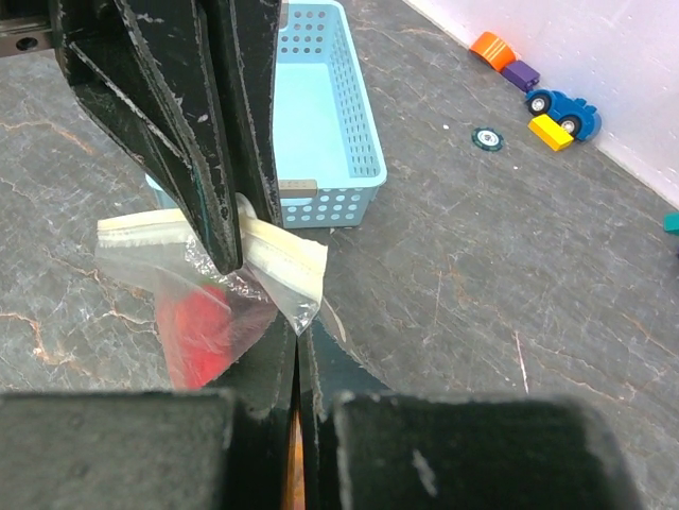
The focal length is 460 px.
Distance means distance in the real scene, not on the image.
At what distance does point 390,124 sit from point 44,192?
0.400m

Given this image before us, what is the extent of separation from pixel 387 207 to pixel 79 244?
0.315 meters

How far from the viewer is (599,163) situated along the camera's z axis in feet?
1.939

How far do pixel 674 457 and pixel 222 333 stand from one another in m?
0.422

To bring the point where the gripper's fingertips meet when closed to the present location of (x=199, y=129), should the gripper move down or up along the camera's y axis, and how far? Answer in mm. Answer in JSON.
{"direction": "up", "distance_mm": 50}

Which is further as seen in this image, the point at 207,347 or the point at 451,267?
the point at 451,267

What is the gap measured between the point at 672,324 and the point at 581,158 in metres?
0.222

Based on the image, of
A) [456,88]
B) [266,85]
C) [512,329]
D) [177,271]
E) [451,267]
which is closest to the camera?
[266,85]

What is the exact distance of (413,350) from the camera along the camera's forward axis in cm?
41.7

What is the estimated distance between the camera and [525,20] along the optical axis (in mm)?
637

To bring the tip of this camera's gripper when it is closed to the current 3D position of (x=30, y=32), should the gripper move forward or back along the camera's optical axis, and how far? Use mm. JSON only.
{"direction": "back", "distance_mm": 25}

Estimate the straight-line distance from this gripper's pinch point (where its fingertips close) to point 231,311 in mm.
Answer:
27

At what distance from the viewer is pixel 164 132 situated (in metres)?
0.127

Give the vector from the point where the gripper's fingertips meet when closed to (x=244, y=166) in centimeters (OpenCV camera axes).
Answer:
(-1.4, -4.3, -1.7)

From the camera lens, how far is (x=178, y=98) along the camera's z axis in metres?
0.108

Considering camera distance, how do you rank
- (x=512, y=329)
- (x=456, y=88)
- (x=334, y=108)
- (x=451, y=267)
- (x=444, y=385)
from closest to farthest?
(x=444, y=385) → (x=512, y=329) → (x=451, y=267) → (x=334, y=108) → (x=456, y=88)

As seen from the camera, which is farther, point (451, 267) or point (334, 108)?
point (334, 108)

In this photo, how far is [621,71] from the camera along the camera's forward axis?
0.577 meters

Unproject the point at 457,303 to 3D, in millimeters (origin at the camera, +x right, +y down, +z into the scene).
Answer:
(113, 46, 451)

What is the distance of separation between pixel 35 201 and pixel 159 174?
38.5 centimetres

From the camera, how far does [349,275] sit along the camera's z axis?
44.9 centimetres

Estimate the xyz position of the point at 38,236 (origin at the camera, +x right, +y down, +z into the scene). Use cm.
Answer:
(-29.0, -1.8, 41.9)

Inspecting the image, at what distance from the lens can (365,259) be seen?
46.2 centimetres

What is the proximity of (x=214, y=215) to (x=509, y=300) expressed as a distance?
391mm

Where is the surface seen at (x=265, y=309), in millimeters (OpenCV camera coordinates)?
(-25, 18, 151)

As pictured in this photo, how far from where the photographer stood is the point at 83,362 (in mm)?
363

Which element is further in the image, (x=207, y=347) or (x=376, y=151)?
(x=376, y=151)
